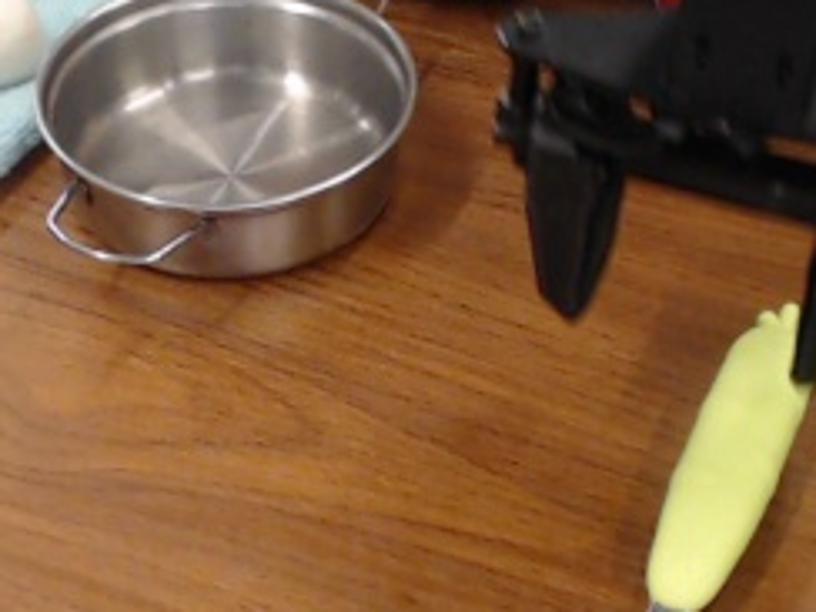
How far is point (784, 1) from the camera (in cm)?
37.9
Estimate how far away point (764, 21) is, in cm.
38.4
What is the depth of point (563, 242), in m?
0.439
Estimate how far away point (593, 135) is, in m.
0.424
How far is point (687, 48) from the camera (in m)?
0.395
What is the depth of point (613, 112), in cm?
43.0
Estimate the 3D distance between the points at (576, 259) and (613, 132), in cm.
3.1
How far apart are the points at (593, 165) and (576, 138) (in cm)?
0.7
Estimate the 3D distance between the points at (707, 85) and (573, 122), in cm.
3.3
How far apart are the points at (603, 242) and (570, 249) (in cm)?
2.3
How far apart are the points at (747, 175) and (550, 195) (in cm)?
4.1
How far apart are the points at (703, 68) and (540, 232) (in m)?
0.058
